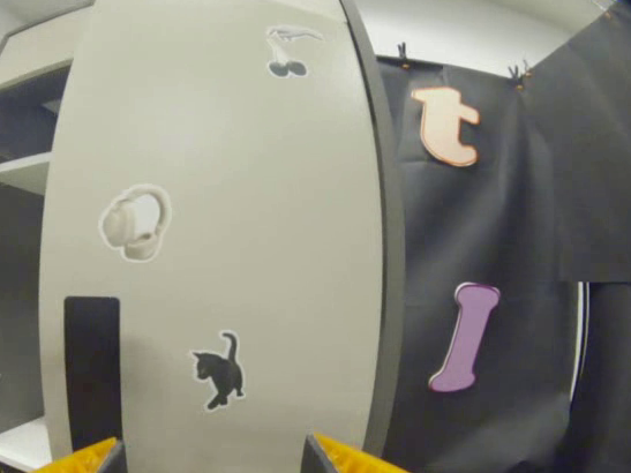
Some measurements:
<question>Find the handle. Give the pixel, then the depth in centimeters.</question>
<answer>(91, 372), 21.2 centimetres</answer>
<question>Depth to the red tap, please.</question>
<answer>Not in the image.</answer>
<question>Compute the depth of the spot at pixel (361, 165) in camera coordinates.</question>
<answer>Approx. 29.5 centimetres.</answer>
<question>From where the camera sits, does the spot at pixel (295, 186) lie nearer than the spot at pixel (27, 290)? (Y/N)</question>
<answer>Y.</answer>
